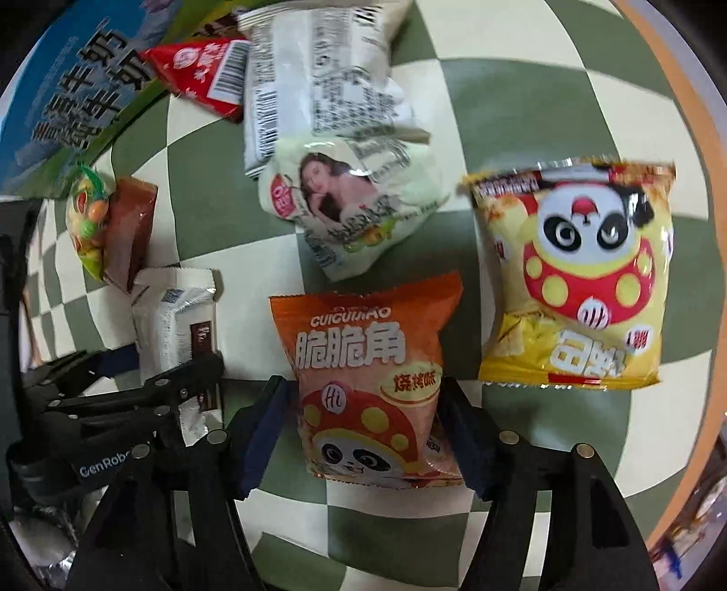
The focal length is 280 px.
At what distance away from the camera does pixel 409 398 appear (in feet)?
0.293

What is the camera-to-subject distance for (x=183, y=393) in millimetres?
109

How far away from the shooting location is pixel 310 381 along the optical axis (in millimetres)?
105

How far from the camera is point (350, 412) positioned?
0.097 metres

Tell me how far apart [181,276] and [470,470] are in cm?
15.8

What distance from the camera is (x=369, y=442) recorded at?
95mm

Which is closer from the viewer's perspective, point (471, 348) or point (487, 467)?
point (487, 467)

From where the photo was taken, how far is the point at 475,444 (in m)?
0.073

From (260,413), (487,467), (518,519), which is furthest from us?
(260,413)

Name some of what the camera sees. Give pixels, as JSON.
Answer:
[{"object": "orange panda packet", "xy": [364, 364]}, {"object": "grey-white packet", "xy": [318, 82]}, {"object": "blue-green carton", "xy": [68, 91]}, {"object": "yellow panda packet", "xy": [577, 282]}, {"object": "pale green packet", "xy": [350, 205]}, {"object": "red packet", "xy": [205, 73]}]

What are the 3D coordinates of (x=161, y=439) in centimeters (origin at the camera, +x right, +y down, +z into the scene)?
(-7.9, 5.4, 8.5)

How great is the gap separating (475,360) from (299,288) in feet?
0.278

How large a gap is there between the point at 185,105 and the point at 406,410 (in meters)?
0.210

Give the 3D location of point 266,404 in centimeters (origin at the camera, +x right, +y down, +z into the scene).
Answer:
(-3.3, 3.5, 9.3)

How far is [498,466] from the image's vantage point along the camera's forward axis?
2.57 inches

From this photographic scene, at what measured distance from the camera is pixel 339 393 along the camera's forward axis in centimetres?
9.9

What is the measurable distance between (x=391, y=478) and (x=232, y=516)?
68 millimetres
